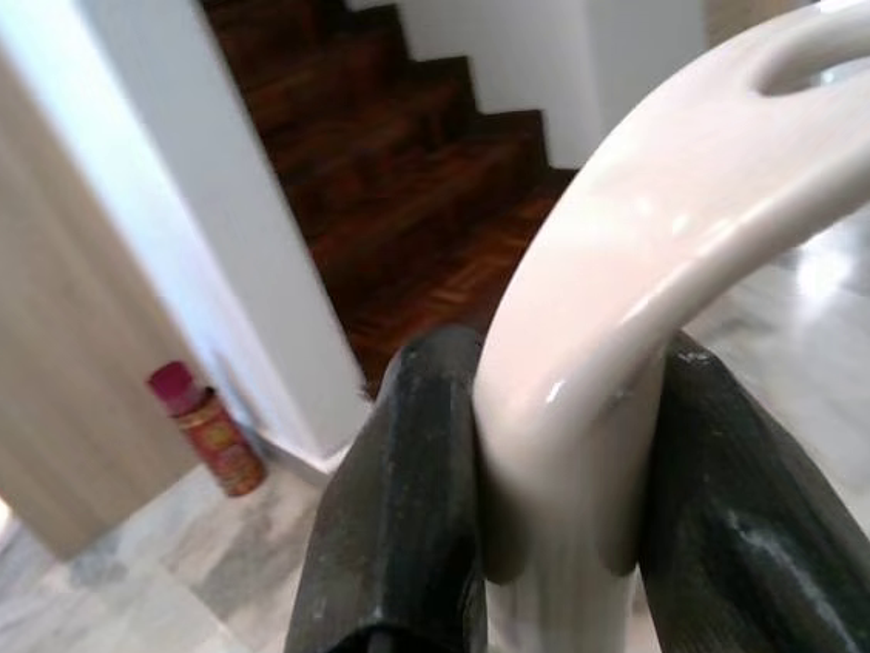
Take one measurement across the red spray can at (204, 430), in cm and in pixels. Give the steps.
Physical size ≈ 9.6 cm
Edge pixels: (188, 442), (229, 412)
Size in pixels = √((229 - 188)² + (442 - 412)²) = 51 px
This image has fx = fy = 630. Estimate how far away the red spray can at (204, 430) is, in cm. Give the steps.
Depth = focal length × physical size / size in pixels = 630 × 9.6 / 51 = 118.6 cm
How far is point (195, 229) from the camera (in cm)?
92.3
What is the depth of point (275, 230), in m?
0.984
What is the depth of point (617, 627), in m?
0.089
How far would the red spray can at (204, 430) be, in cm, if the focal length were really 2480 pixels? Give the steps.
Depth = focal length × physical size / size in pixels = 2480 × 9.6 / 51 = 466.8 cm
